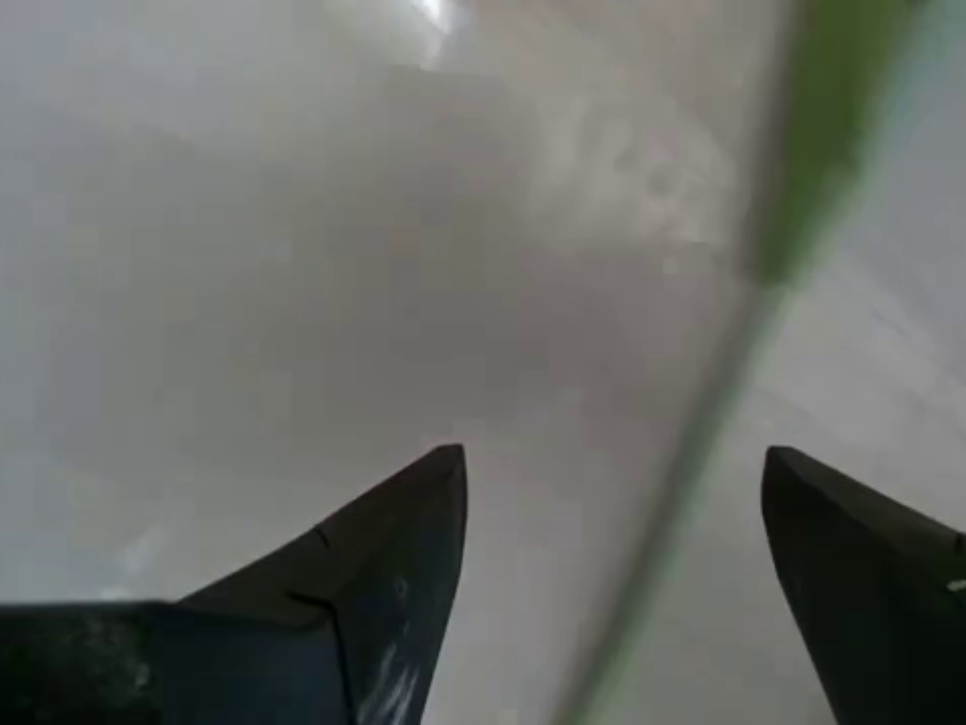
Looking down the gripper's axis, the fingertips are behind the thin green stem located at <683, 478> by 1.8 centimeters.
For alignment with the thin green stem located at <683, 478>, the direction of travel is right.
